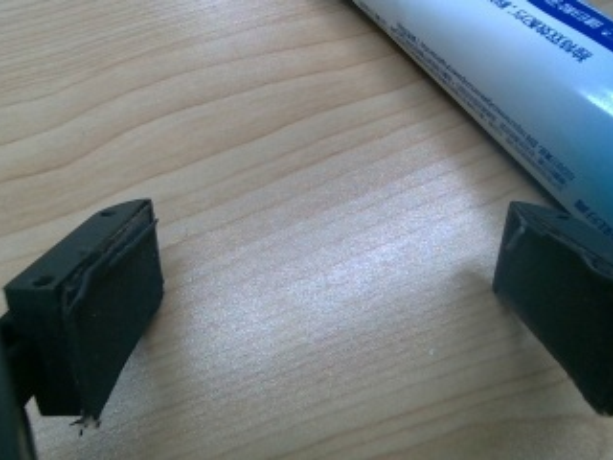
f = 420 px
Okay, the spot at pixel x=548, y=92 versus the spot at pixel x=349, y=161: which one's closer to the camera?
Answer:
the spot at pixel x=548, y=92
